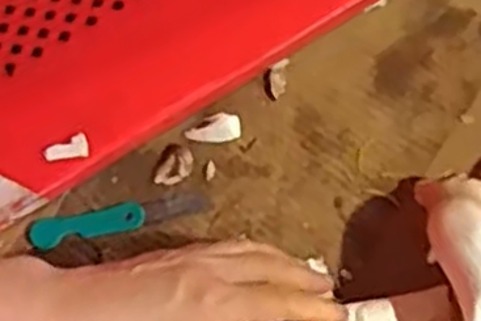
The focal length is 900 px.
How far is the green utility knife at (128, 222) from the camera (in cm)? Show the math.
Opposite edges: (25, 238), (207, 197)
Real size across the view ≈ 11.7 cm
Size in pixels = sqrt((207 - 25)^2 + (238 - 197)^2) = 187 px
Depth = focal length * real size / size in pixels = 900 * 11.7 / 187 = 56.3 cm
